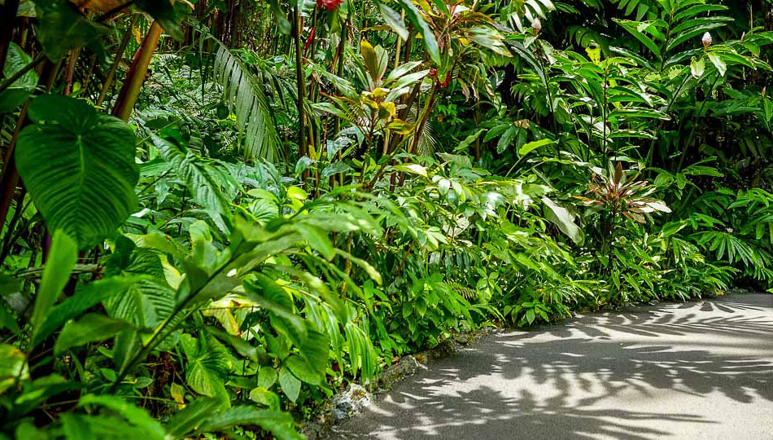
Please determine how far apart the large heart-shaped leaf at (78, 167) and the gray rock at (399, 371) are.
9.2 feet

Please determine how far apart the spot at pixel (41, 127) and the spot at pixel (42, 144) are.
0.2 feet

Please determine how far apart the spot at pixel (70, 201) and the spot at pixel (115, 138) are.
0.7 feet

Could you figure out which of the gray rock at (399, 371) and the large heart-shaped leaf at (78, 167) is farther away?
The gray rock

Checking: how far is the spot at pixel (41, 127) from my camera right now?
6.1 feet

is the spot at pixel (42, 144) further away than 8 feet from cam
Nope

The spot at pixel (115, 138) is how far from the camera?
6.3 feet

